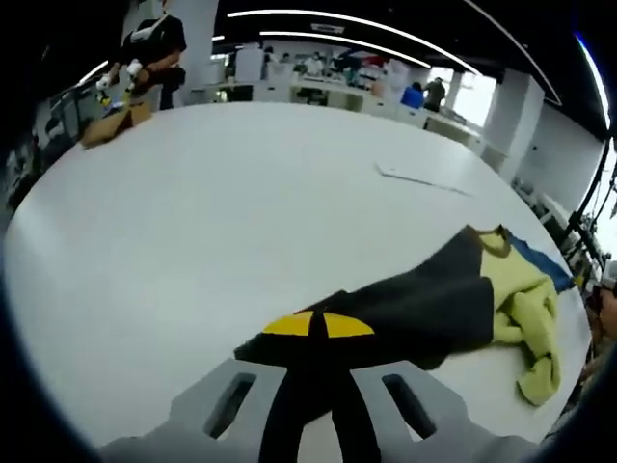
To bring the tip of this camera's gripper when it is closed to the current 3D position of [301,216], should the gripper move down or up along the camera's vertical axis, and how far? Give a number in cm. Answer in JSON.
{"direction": "up", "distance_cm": 6.3}

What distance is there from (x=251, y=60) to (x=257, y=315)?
91.85 inches

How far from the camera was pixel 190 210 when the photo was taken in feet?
0.750

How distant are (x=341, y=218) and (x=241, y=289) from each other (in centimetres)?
14.7

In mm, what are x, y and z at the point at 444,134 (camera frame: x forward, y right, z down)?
(2527, 2011, -1456)

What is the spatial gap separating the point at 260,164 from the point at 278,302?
0.823 ft

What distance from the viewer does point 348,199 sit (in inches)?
11.30

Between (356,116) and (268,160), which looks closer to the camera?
(268,160)

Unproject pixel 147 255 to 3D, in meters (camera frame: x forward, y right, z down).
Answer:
(0.169, -0.189, 0.032)

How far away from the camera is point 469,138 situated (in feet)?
6.607

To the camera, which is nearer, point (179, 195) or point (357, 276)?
point (357, 276)

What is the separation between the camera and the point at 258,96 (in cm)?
174.1

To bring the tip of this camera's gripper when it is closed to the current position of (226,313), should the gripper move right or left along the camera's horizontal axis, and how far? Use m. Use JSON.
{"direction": "left", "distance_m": 0.073}

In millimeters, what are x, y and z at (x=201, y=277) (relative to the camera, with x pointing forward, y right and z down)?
(167, -110, 47)

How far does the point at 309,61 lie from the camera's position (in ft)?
13.867

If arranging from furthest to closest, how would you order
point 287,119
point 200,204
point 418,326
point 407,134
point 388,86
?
point 388,86, point 407,134, point 287,119, point 200,204, point 418,326

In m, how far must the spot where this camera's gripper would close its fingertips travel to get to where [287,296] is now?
0.051

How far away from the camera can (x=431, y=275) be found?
0.643 ft

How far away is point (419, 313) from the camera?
0.473 feet

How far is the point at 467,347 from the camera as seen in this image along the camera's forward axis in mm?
135

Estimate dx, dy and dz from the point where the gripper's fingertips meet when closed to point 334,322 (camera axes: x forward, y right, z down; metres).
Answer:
(-0.028, 0.011, -0.002)

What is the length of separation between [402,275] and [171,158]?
46.1 cm

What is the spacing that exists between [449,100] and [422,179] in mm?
5707

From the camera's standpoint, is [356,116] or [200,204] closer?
[200,204]

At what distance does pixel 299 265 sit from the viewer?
19.4 cm

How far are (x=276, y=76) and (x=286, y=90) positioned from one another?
0.212 metres

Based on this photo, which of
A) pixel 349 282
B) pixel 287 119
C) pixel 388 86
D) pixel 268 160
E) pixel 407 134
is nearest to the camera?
pixel 349 282
